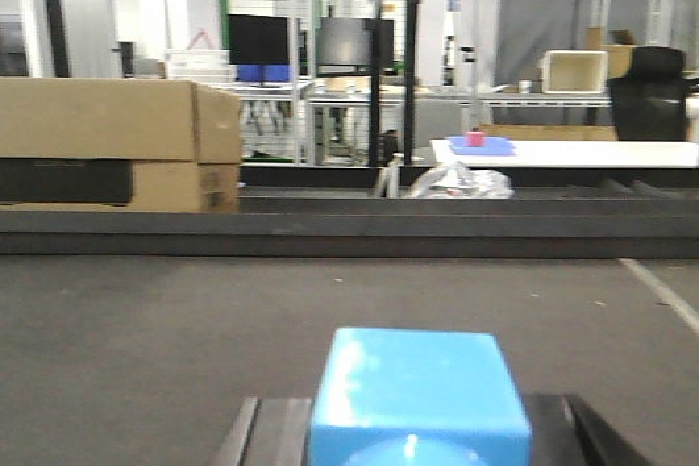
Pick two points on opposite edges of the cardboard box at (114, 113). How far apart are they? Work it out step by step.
Physical span ≈ 12.7 cm
Opposite edges: (113, 158), (115, 79)
Span in pixels = √((115 - 113)² + (158 - 79)²) = 79 px
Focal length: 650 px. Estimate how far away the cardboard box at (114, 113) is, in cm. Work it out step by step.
Distance from the camera = focal length · physical span / span in pixels = 650 · 12.7 / 79 = 104.5 cm
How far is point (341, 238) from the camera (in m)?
1.111
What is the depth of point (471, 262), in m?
1.105
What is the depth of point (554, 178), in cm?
208.3
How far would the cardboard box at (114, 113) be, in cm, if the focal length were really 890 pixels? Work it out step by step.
Distance from the camera = focal length · physical span / span in pixels = 890 · 12.7 / 79 = 143.1 cm
